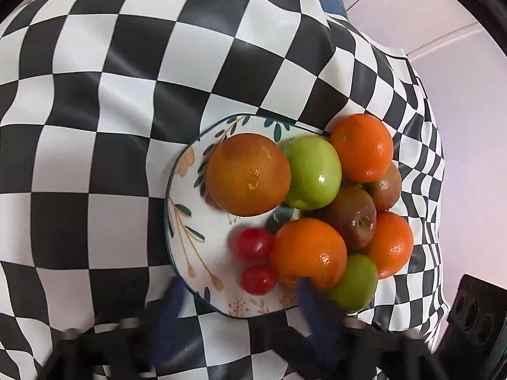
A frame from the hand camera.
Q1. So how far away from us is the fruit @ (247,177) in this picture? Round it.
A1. 12 centimetres

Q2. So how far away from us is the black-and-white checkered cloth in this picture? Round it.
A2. 10 centimetres

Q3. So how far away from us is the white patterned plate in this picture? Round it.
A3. 15 centimetres

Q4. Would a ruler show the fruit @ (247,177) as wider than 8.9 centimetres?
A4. no

